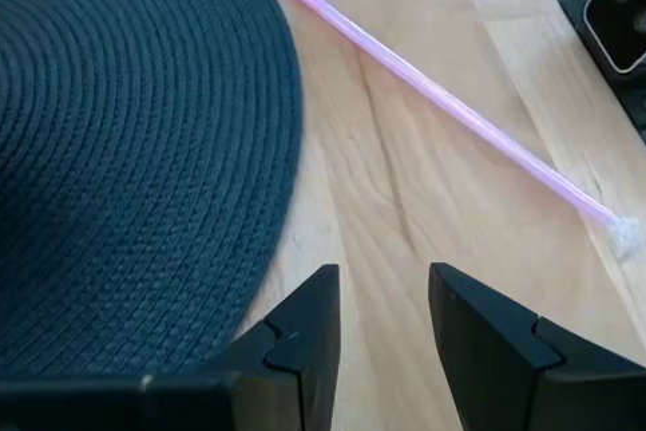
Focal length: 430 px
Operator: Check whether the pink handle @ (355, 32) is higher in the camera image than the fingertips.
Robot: Yes.
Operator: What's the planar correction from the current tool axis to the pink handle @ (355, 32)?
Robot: 4 millimetres to the left, 61 millimetres up.
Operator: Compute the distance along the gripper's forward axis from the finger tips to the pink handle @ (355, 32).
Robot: 128 millimetres.
